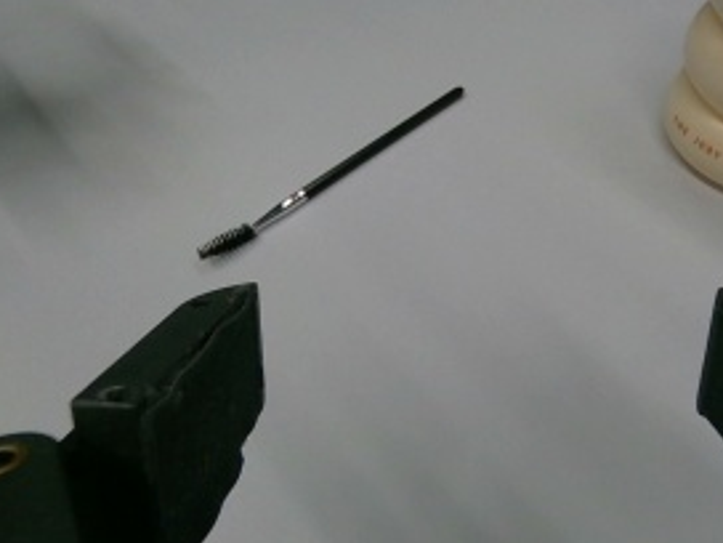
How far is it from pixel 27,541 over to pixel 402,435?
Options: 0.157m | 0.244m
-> 0.157m
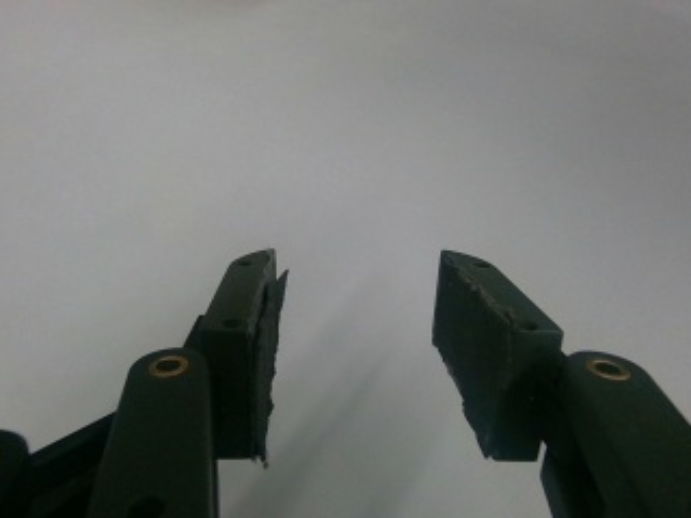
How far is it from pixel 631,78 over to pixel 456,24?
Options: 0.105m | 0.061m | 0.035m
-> 0.105m
